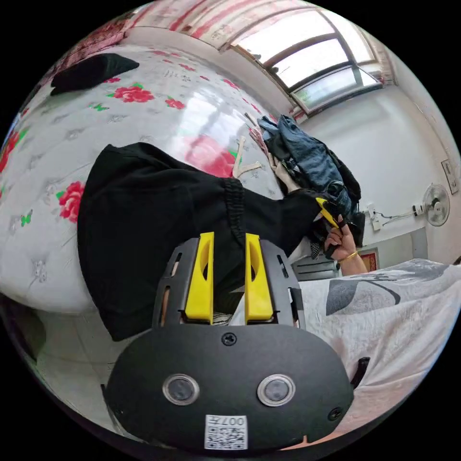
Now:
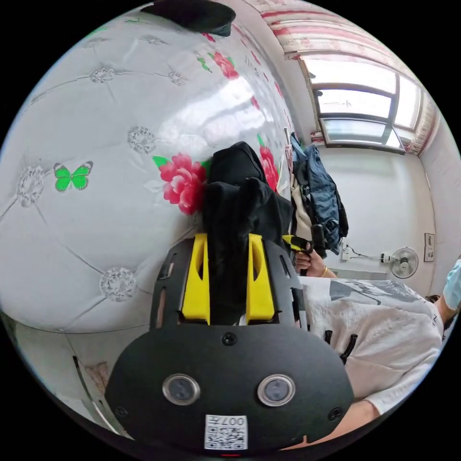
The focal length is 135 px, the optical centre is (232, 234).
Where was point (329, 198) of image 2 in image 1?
[321, 160]
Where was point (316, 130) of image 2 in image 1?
[292, 106]
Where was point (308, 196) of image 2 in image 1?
[295, 168]
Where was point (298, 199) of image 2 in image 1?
[284, 176]
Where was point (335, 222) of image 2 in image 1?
[338, 183]
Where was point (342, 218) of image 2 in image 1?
[346, 177]
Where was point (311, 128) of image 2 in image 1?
[287, 106]
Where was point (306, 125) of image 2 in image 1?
[281, 106]
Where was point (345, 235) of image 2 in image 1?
[358, 195]
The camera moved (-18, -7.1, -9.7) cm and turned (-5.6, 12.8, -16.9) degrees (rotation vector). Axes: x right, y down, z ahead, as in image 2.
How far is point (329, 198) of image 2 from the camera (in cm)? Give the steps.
Match in image 1: (321, 160)
Lens distortion: too large to triangulate
Depth ≈ 70.0 cm
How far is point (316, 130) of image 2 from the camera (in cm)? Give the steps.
Match in image 1: (292, 106)
Lens distortion: too large to triangulate
Depth ≈ 144.7 cm
